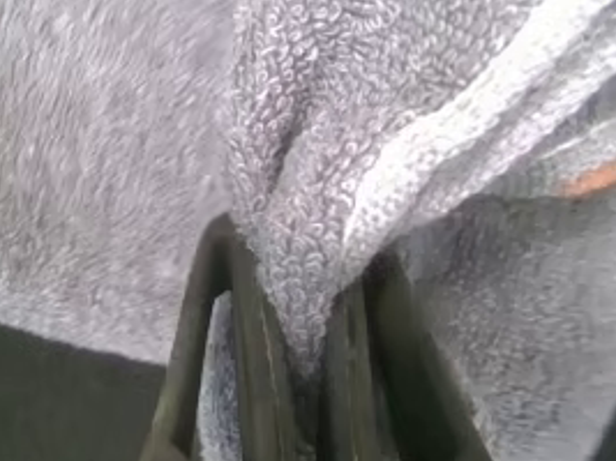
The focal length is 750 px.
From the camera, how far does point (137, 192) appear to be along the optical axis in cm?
16.8

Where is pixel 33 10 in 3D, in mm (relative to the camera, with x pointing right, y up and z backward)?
(-60, 48, -160)

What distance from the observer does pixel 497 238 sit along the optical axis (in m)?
0.16

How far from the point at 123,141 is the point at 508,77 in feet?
0.28

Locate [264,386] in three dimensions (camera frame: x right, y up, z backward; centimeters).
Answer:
(-0.6, -2.0, -9.4)

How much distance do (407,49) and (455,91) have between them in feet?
0.04

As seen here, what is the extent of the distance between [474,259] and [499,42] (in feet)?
0.17

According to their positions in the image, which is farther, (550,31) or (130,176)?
(130,176)

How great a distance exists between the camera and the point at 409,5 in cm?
12.7

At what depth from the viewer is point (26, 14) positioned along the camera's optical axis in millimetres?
160

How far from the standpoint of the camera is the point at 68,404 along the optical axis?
18.5cm

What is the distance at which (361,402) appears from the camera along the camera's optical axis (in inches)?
3.51

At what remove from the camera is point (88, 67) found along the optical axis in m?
0.16

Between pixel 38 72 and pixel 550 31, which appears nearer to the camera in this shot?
pixel 550 31

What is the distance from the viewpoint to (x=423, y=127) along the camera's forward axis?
12.2 cm

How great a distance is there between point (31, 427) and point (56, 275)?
0.05 metres

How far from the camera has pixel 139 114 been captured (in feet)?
0.54

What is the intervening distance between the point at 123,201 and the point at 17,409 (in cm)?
6.4

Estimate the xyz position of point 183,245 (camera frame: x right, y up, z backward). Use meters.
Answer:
(-0.029, -0.004, -0.171)

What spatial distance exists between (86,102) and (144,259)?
0.04 m
